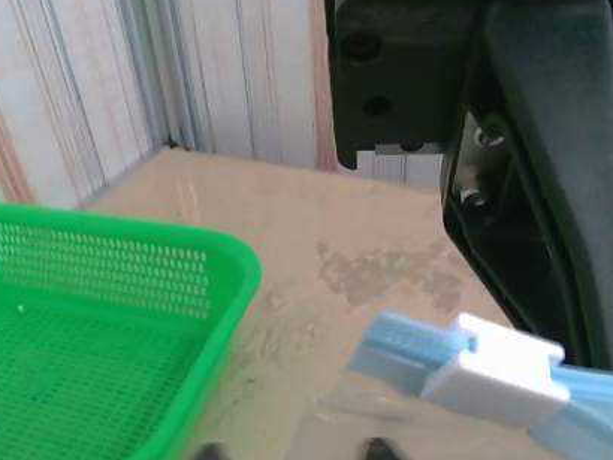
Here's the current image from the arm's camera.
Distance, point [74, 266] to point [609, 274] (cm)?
54.9 cm
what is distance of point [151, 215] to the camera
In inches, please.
28.9 in
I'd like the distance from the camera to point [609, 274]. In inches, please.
3.5 in
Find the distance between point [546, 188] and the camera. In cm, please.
9.5 cm
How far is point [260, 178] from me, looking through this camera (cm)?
79.2 cm
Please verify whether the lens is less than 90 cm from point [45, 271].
yes
